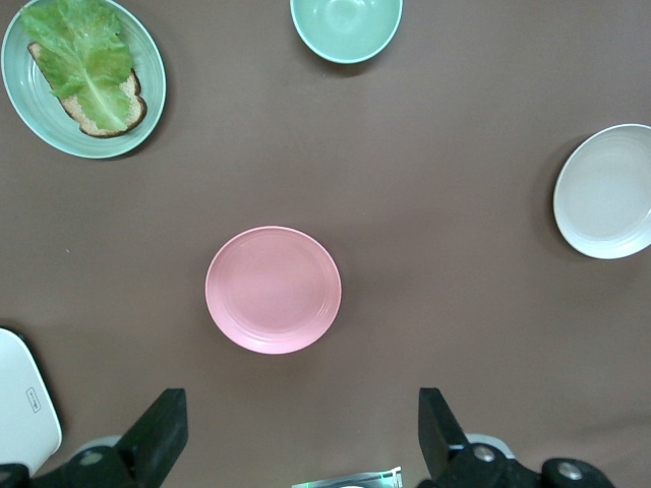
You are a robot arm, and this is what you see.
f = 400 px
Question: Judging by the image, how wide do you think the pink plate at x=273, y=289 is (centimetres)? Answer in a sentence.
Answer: To fit around the pink plate at x=273, y=289, the fingers should spread 19.9 centimetres.

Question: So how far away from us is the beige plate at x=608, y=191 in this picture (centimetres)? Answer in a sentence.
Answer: The camera is separated from the beige plate at x=608, y=191 by 58.8 centimetres.

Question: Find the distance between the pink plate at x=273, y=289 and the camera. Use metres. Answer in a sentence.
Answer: From the viewpoint of this photo, the pink plate at x=273, y=289 is 0.601 metres away.

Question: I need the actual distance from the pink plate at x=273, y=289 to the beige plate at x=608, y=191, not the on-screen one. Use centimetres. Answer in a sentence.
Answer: The Euclidean distance from the pink plate at x=273, y=289 to the beige plate at x=608, y=191 measures 52.8 centimetres.

